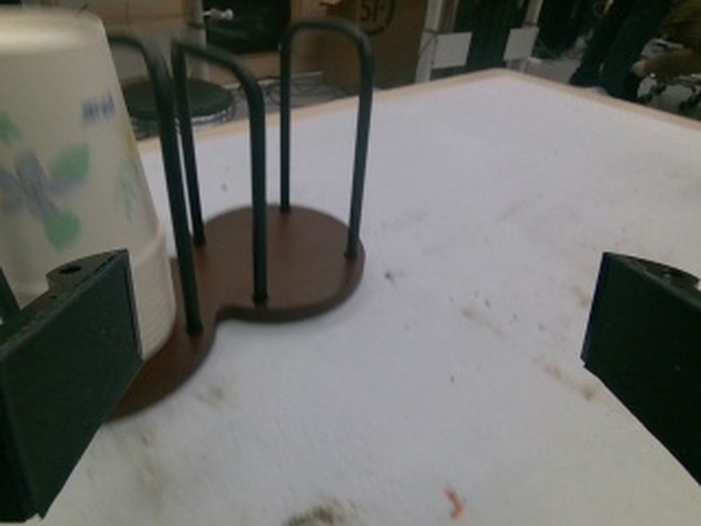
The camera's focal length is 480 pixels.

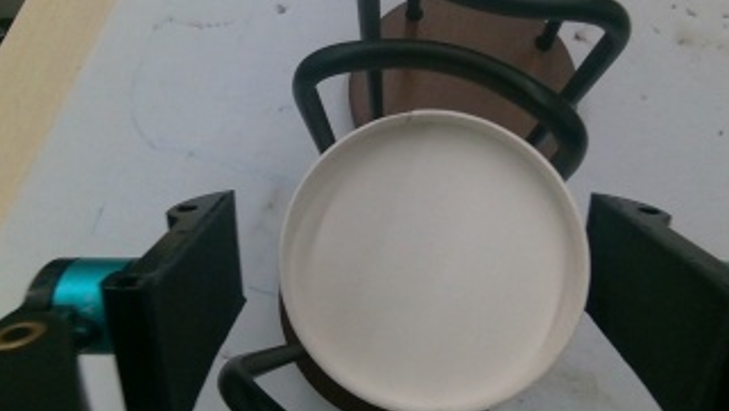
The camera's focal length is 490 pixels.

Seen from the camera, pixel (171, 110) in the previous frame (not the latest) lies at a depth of 0.165 m.
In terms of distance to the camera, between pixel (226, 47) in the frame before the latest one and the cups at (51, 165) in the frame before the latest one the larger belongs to pixel (226, 47) in the frame before the latest one.
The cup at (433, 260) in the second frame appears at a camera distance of 0.076 m.
